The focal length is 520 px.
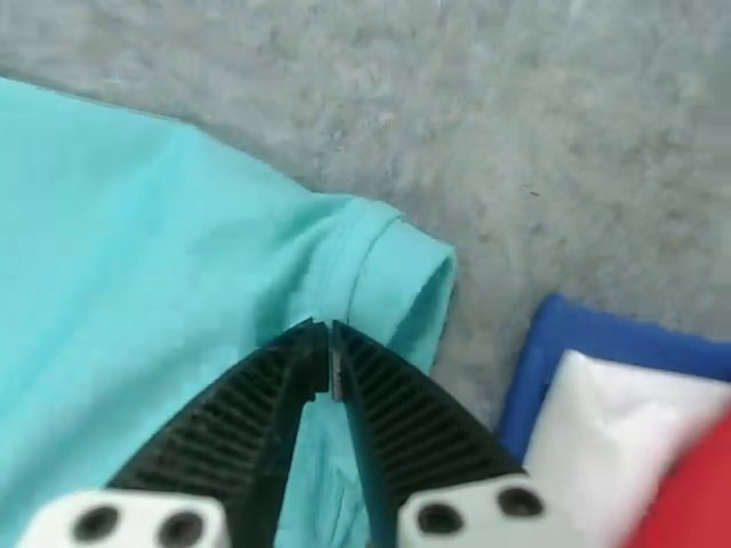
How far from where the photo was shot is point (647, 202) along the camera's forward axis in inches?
5.59

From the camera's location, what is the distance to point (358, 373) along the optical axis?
11.1cm

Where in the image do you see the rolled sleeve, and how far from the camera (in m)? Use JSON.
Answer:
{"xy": [394, 268], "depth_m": 0.126}

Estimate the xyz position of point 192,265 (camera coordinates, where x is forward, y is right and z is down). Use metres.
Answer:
(0.130, -0.042, -0.001)

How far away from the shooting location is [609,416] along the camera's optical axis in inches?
4.90

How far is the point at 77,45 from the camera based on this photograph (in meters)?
0.125

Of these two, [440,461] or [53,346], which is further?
[53,346]

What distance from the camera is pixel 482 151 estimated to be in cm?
13.6

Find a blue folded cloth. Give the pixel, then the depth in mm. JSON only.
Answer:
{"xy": [583, 331], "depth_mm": 137}

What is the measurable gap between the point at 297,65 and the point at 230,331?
0.069 meters

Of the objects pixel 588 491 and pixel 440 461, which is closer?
pixel 440 461

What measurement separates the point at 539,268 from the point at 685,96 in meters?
0.059

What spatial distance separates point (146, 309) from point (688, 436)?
0.446 ft

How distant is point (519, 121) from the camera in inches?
5.33

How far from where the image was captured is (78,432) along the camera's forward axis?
0.136 metres

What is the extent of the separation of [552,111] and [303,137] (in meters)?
0.065

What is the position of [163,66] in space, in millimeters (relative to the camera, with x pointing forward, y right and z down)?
(127, -48, -49)

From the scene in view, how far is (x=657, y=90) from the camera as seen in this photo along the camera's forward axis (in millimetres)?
137
